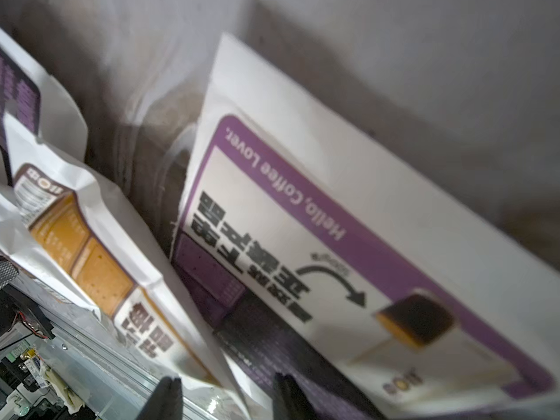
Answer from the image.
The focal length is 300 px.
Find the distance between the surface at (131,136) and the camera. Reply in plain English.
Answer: Around 9.6 centimeters.
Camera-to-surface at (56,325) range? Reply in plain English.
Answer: Roughly 34.5 centimeters from the viewpoint.
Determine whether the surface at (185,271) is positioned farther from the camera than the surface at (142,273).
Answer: yes
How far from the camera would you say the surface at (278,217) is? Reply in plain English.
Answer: Roughly 7.4 centimeters.
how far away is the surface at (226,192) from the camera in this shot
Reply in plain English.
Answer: Around 7.6 centimeters.
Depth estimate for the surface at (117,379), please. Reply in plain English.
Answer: That's 30.7 centimeters.
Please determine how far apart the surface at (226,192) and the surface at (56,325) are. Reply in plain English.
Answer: approx 41.7 centimeters
